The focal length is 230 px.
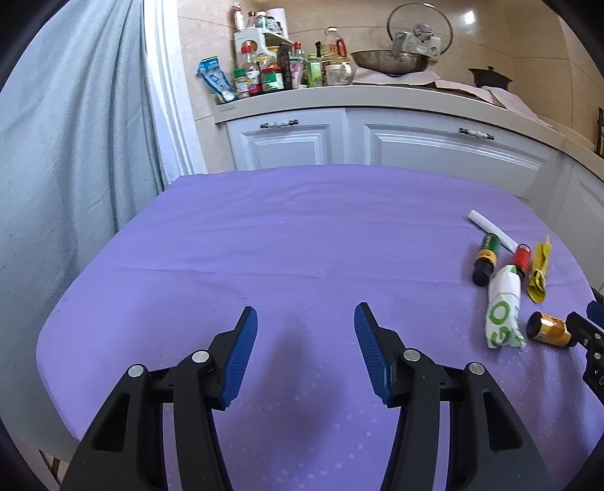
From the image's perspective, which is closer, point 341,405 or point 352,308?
point 341,405

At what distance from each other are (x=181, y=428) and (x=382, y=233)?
251mm

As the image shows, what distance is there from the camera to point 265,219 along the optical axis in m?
0.299

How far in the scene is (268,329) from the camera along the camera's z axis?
6.74 inches

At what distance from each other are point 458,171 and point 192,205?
27.90 inches

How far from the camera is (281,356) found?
6.01 inches

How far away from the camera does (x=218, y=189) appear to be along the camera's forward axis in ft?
1.318

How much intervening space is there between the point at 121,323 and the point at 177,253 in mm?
116

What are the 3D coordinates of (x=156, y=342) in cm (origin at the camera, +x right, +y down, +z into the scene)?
(-13.2, 7.8, 16.5)

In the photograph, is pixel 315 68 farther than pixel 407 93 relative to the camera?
Yes

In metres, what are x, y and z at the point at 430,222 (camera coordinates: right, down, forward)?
(0.157, -0.039, 0.259)

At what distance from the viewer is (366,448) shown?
96mm

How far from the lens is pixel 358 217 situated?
282mm

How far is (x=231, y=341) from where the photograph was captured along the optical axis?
8.8 cm

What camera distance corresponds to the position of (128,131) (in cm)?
35.3

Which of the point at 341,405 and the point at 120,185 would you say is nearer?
the point at 341,405

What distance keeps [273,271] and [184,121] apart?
1.818ft
